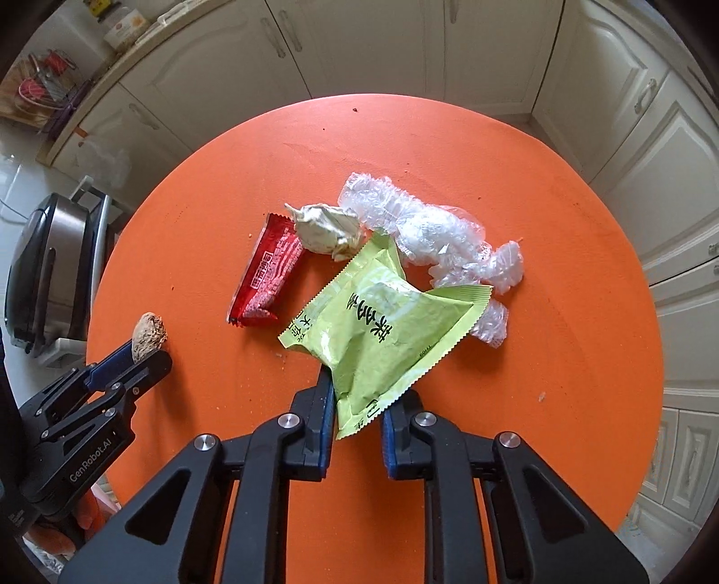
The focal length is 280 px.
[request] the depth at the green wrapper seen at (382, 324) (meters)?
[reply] 0.093 meters
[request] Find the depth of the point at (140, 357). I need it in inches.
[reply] 5.6 inches
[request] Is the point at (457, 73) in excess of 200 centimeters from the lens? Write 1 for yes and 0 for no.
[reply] 0
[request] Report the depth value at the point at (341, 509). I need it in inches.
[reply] 5.1 inches
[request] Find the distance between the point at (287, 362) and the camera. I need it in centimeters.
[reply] 15.4 centimeters
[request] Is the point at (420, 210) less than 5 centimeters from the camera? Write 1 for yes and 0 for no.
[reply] 0
